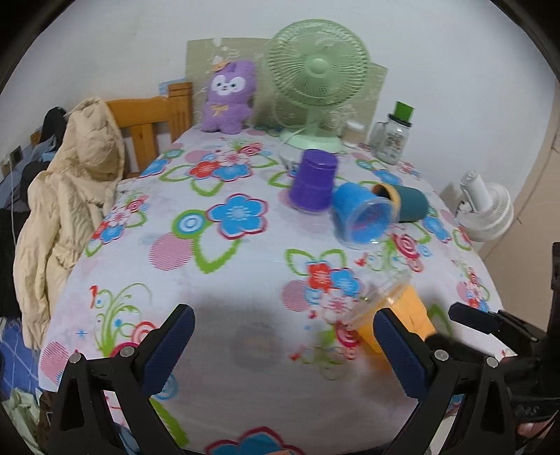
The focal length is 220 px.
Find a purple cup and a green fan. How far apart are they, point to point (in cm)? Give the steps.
Purple cup: at (310, 193), depth ≈ 28.8 cm
Green fan: at (317, 63), depth ≈ 29.7 cm
Gap across the image ≈ 27.4 cm
Depth gap = 29.7 - 28.8 = 0.9 cm
Total distance = √(gap across the image² + depth gap²) = √(27.4² + 0.9²) = 27.4 cm
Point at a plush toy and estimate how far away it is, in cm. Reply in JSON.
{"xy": [232, 86], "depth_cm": 43.2}
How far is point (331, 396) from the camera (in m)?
0.149
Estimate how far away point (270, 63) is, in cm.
32.4
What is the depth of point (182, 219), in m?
0.270
